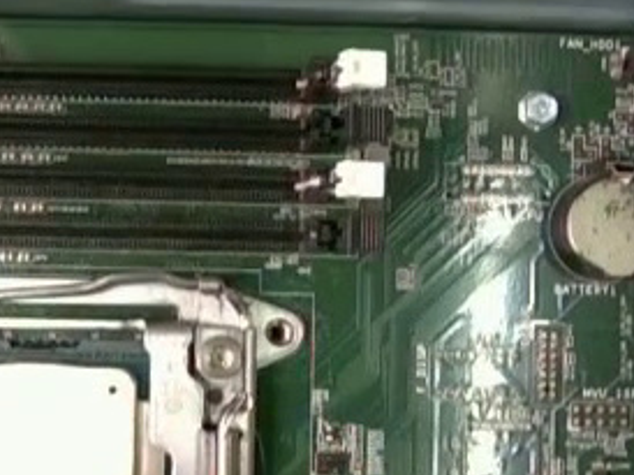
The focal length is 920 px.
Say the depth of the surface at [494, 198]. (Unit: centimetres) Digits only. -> 19.6
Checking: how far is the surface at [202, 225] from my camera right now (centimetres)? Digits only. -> 18.3
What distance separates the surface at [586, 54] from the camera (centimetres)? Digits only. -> 20.1
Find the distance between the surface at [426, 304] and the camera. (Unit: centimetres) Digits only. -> 19.2
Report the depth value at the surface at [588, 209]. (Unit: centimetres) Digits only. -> 19.3
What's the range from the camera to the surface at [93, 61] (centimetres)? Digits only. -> 18.2
